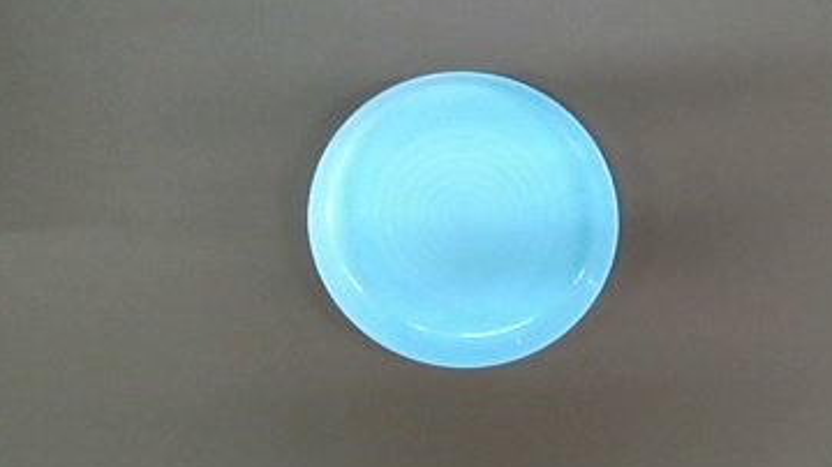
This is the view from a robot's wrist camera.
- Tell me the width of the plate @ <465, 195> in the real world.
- About 18.7 cm.
